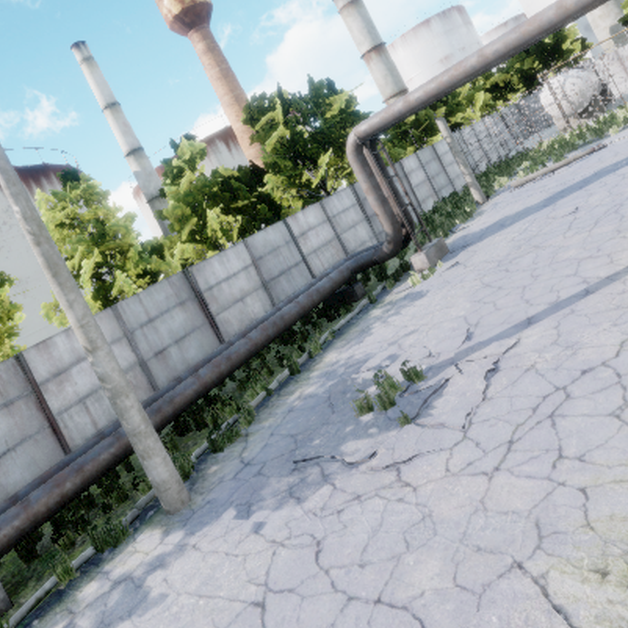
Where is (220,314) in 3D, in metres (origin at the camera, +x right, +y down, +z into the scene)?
(-3.21, -0.07, 16.80)

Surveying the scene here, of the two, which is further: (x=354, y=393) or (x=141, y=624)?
(x=354, y=393)

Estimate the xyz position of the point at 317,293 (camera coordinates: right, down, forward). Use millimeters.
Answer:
(38, -732, 16184)

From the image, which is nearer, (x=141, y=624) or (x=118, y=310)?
(x=141, y=624)

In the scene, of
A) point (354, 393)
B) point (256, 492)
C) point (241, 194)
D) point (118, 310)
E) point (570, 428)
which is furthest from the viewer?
point (241, 194)

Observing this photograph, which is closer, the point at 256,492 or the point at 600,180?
the point at 256,492

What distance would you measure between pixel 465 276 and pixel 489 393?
695 centimetres

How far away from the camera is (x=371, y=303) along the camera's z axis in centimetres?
1632

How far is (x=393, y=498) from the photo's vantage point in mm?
6620

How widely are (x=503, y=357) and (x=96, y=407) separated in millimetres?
10072

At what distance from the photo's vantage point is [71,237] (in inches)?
659

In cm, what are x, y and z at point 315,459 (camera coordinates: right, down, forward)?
(-3, 225, 848)

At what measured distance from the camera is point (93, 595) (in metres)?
7.78

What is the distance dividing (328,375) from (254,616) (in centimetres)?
650

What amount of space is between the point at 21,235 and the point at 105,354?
245ft

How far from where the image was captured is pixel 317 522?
6.90m

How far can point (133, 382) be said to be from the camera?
1416 cm

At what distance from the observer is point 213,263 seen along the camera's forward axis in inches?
667

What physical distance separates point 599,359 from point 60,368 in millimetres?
11712

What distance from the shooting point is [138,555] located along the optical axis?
8284 mm

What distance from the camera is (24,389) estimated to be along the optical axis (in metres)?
11.9

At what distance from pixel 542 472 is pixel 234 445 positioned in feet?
20.9

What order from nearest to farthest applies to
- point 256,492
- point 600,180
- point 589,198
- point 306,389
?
point 256,492, point 306,389, point 589,198, point 600,180
